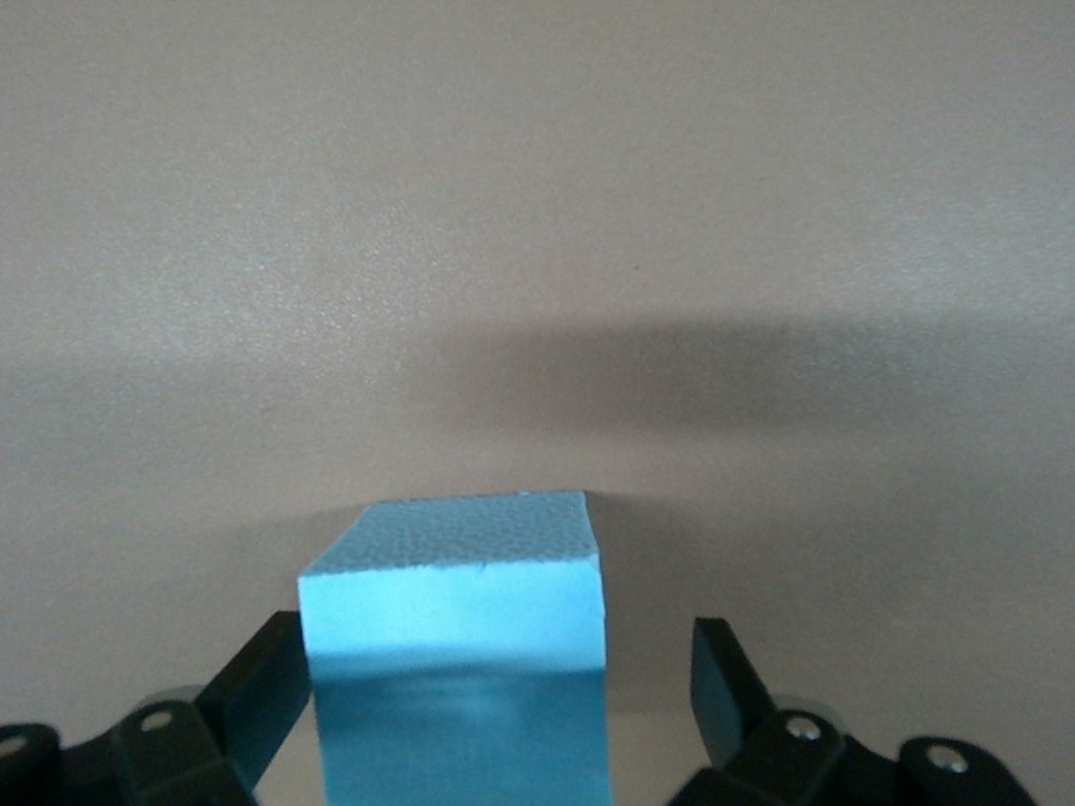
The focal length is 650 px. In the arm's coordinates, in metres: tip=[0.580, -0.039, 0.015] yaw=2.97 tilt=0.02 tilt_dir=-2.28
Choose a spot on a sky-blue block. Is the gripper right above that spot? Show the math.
Sky-blue block: pixel (454, 612)
Spot straight below the gripper: (501, 656)
Error right in the picture ≈ -0.007 m
Error up in the picture ≈ 0.027 m
Picture right, in the arm's axes = (cos(yaw), sin(yaw)) = (cos(2.97), sin(2.97)) = (-0.985, 0.171)
Picture up, in the arm's axes = (-sin(yaw), cos(yaw)) = (-0.171, -0.985)
Move = error right · picture right + error up · picture up = -0.007 · (-0.985, 0.171) + 0.027 · (-0.171, -0.985) = (0.002, -0.028) m
New position = tip + move = (0.580, -0.039) + (0.002, -0.028) = (0.582, -0.067) m
Length of the move = √(0.002² + (-0.028)²) = 0.028 m
Lined up (within 0.02 m)? 0.028 ≥ 0.02, so no
